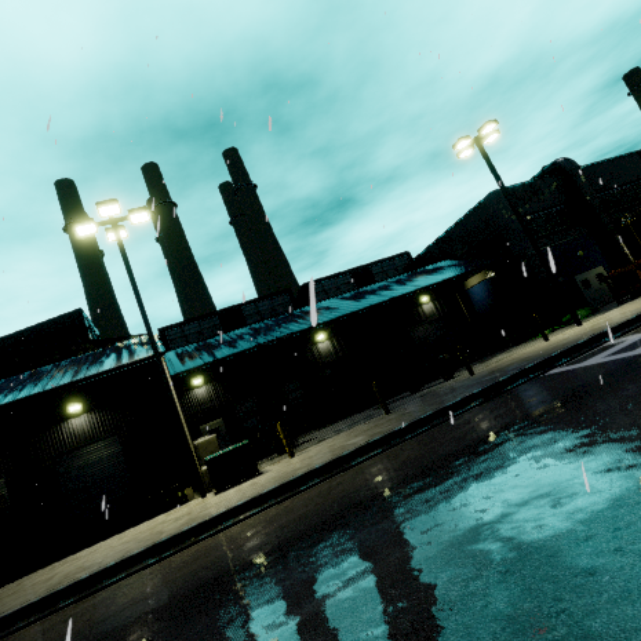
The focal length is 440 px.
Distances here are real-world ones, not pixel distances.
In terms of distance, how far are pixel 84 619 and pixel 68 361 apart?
16.9 meters

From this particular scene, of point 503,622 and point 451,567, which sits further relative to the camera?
point 451,567

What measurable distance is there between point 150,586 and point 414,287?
25.1 meters

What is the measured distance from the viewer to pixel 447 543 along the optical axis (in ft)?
13.7

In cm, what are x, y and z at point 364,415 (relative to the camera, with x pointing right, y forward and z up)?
(209, 2182, -462)

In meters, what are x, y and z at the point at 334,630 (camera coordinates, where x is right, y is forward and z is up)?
(0.09, 3.47, -2.37)

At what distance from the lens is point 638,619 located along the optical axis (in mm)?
2395

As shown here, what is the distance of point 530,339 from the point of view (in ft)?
87.2

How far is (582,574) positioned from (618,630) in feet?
1.96

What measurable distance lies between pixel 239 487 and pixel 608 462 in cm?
1006

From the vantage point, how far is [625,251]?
31.6m

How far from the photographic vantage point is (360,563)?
14.9 feet

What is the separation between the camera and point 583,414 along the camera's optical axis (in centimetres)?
665

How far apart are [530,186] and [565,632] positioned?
3496cm

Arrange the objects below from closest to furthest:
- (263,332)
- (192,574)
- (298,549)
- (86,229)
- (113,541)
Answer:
(298,549), (192,574), (113,541), (86,229), (263,332)

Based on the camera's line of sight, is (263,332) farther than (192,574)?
Yes

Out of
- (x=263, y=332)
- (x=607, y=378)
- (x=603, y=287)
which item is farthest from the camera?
(x=603, y=287)

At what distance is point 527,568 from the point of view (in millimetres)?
3262

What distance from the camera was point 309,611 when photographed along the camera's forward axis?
3.95 m

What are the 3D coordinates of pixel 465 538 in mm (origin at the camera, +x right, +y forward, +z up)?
(1303, 4150, -1975)

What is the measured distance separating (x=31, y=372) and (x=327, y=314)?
53.3 ft

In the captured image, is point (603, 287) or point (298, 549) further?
point (603, 287)

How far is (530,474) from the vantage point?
16.7 feet
